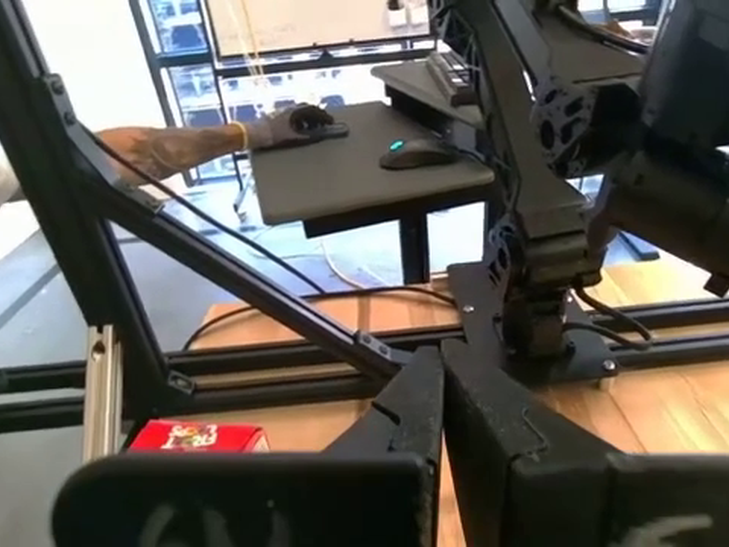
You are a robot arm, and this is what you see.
(1) Estimate depth: the spot at pixel x=275, y=512. Roughly is fine.
Solution: 36 mm
(2) Out of the spot at pixel x=293, y=433 and the mouse at pixel x=422, y=152, which is closer in?
Solution: The spot at pixel x=293, y=433
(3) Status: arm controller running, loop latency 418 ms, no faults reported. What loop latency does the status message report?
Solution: 418 ms
(4) What's the depth to the spot at pixel x=714, y=38? Roughly is fine.
Solution: 180 mm
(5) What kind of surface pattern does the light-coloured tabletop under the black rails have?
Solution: It has a wood-grain look with visible plank-like lines.
(6) What's the range from the camera to the spot at pixel x=44, y=286? Roughly is fine.
Solution: 2513 mm
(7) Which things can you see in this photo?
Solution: I can see a black robot arm, dark gripper fingers, a black metal frame, a red packet, a wooden tabletop, a gray desk with a computer mouse, and a person's arm.
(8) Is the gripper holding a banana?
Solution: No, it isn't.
